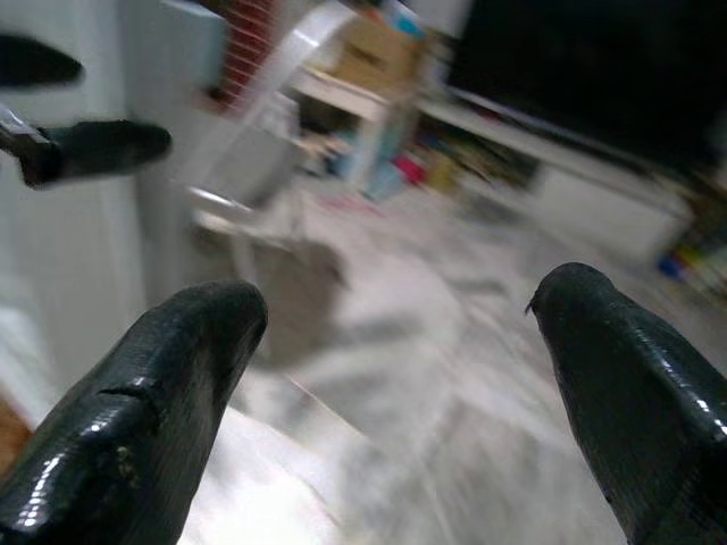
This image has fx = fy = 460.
Estimate, in the real 3D scene, the distance from point (607, 457) to point (566, 305).
A: 4 in B: 1 in C: 3 in D: 2 in
B: 1 in
the depth at point (252, 214)?
A: 66 in B: 36 in C: 120 in
B: 36 in
does point (275, 407) exceed 80 in in distance from the camera
A: Yes B: No
B: No
Depth to point (282, 478), please.
A: 22 in B: 14 in C: 35 in
C: 35 in
Report the point-to-point distance between point (275, 407) and point (282, 478).
A: 18 in B: 9 in C: 6 in D: 13 in
C: 6 in
